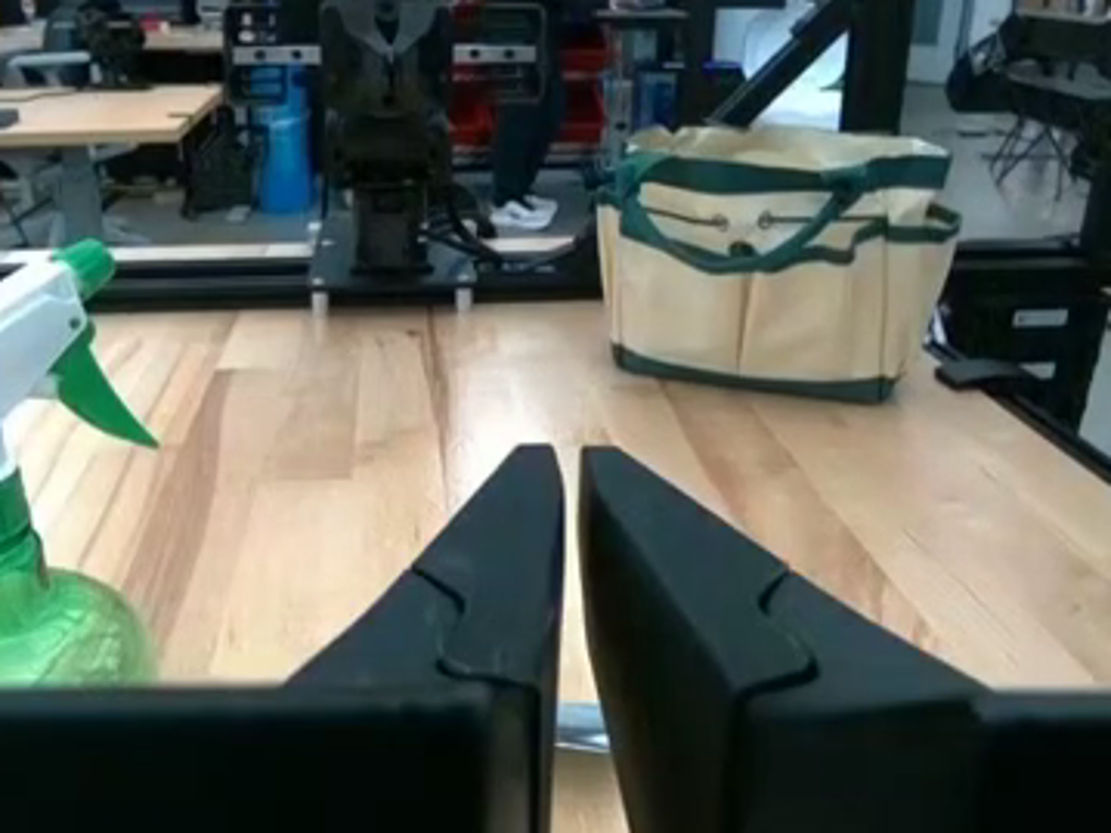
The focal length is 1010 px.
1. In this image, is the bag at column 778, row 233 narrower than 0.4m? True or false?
True
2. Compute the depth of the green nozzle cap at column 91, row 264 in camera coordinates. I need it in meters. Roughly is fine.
0.30m
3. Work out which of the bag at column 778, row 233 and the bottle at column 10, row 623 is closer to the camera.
The bottle
